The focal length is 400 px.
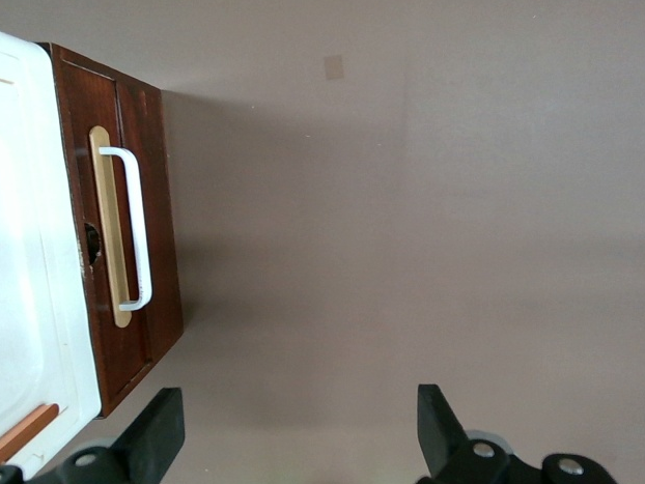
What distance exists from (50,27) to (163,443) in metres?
0.59

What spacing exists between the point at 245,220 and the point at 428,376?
0.35 metres

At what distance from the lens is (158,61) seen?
518 mm

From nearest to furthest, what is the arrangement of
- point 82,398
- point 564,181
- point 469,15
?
point 82,398 → point 469,15 → point 564,181

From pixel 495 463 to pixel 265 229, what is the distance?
48.4 centimetres

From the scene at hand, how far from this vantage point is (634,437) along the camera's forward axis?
23.91 inches

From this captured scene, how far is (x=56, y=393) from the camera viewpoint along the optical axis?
13.26 inches

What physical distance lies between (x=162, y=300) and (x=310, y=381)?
24.8 cm

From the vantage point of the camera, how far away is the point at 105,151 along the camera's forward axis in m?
0.39

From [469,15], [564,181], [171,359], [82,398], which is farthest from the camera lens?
[171,359]

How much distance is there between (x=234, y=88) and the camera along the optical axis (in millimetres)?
522

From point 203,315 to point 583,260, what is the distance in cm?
54.5

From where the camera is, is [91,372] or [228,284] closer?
[91,372]

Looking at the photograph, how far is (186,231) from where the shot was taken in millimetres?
564

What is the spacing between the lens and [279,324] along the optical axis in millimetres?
588

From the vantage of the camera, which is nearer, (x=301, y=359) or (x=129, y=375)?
(x=129, y=375)

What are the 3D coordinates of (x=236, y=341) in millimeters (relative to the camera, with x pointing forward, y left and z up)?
(596, 127, -148)

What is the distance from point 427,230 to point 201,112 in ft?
1.12

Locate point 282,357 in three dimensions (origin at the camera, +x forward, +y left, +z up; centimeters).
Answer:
(59.9, 5.9, -17.2)

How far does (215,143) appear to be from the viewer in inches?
21.15

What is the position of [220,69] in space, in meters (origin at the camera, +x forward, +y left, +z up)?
(0.518, 0.131, 0.221)

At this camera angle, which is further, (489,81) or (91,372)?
(489,81)

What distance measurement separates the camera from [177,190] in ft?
1.81
